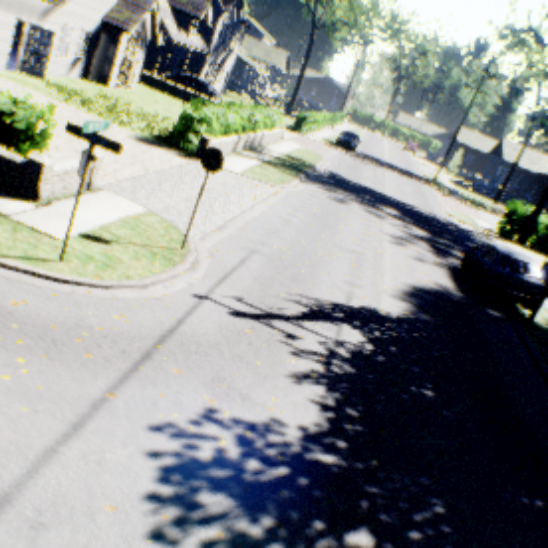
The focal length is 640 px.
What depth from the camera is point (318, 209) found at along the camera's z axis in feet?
84.7

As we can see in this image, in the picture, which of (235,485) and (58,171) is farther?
(58,171)

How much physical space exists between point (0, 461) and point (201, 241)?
32.6ft

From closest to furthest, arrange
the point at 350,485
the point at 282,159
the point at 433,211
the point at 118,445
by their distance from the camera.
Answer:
the point at 118,445 < the point at 350,485 < the point at 282,159 < the point at 433,211

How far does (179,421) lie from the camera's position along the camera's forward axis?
311 inches

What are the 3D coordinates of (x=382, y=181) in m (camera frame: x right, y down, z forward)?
(7.64, -6.39, 46.07)

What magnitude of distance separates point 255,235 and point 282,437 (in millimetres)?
10202

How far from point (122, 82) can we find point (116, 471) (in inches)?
1468

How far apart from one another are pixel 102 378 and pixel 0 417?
1657mm

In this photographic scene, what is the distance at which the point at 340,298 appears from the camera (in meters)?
15.5

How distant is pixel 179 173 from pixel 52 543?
58.0 feet

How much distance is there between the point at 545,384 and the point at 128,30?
95.0 feet

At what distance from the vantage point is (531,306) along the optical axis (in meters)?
21.6

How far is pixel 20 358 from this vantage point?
25.8 ft

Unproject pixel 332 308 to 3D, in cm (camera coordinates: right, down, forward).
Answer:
(133, 85, 1459)

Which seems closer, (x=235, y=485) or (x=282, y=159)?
(x=235, y=485)

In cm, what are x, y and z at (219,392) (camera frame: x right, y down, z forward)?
(-79, 172, 898)

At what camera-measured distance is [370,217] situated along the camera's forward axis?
2909 cm

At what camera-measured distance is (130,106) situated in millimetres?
32572

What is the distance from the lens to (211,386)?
9050 mm

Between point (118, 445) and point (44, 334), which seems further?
point (44, 334)

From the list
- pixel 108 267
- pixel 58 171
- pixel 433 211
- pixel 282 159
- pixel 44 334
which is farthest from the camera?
pixel 433 211

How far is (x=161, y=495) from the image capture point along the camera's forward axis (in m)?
6.48
